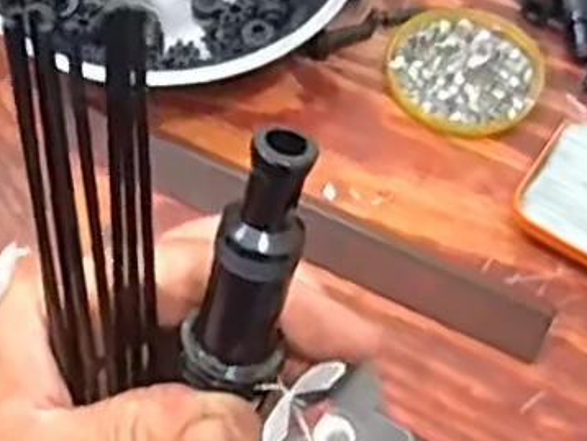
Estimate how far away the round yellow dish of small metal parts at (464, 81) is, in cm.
55.9
